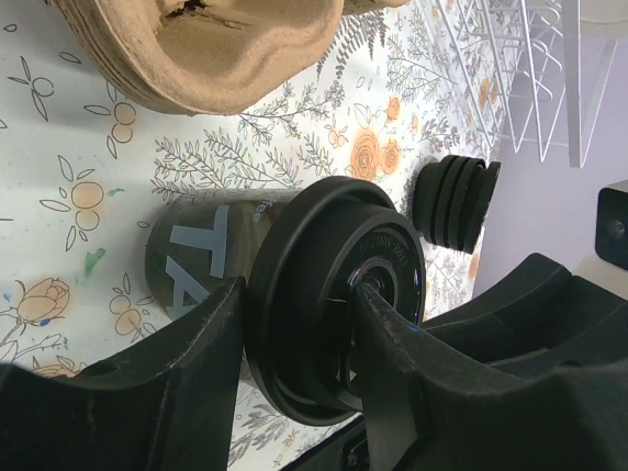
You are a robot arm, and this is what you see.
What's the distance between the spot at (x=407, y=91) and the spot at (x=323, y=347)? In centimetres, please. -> 29.5 cm
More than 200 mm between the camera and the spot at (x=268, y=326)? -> No
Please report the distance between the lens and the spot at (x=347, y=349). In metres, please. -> 0.140 m
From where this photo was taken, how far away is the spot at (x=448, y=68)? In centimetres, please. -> 43.1 cm
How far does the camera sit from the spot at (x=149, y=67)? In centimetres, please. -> 11.2 cm
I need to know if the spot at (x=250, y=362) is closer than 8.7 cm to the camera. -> No
